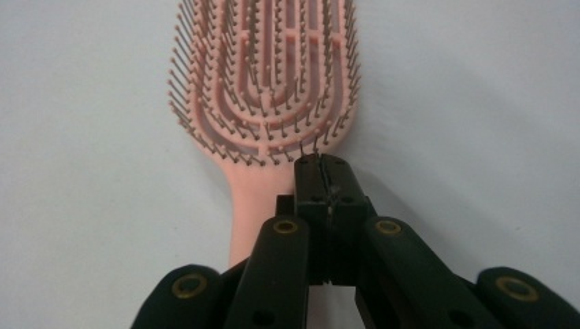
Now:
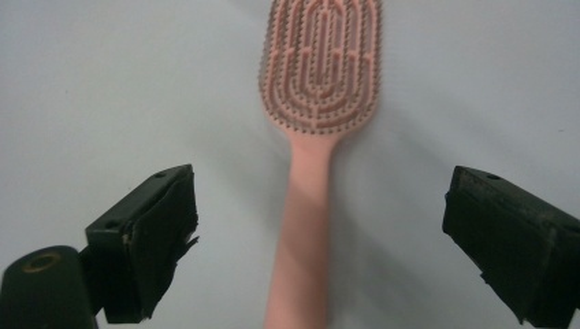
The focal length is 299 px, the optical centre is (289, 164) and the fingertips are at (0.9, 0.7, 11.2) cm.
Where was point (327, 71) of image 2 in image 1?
[278, 64]
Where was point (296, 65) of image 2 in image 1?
[231, 58]
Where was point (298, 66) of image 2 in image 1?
[236, 60]
